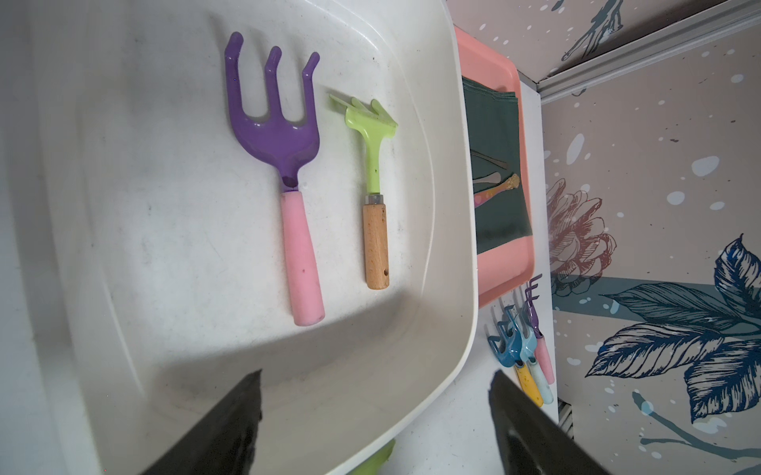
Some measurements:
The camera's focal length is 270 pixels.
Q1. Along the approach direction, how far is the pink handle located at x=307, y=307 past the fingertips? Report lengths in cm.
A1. 10.2

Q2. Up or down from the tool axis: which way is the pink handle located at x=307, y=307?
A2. down

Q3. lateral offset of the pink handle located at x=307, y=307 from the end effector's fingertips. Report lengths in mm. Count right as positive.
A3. -54

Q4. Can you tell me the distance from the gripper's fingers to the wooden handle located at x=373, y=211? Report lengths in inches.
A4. 7.0

